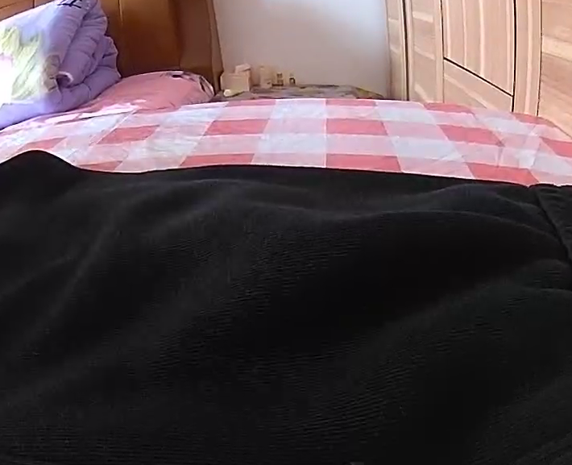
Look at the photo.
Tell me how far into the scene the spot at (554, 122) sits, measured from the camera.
54.3 cm.
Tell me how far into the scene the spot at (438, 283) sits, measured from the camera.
17.8 cm.
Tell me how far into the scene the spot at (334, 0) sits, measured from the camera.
172.3 cm.
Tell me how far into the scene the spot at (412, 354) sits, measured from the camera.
14.9 cm.
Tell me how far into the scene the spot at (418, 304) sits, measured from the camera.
17.2 cm.
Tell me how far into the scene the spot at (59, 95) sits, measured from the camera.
123.1 cm.
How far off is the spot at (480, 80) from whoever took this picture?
80.2 cm.
